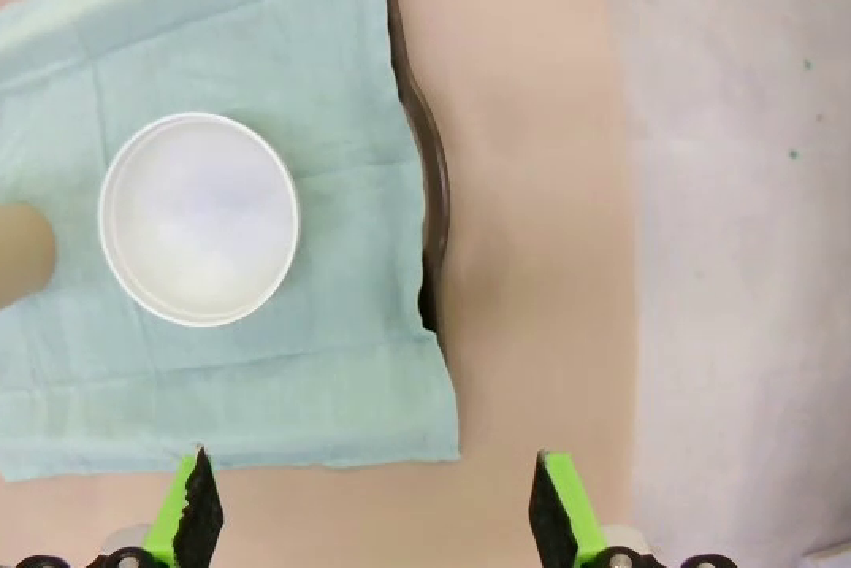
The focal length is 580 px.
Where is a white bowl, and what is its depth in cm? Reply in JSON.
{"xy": [198, 218], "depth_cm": 33.1}
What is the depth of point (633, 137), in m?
1.142
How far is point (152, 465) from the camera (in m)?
0.398
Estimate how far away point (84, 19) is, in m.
0.308
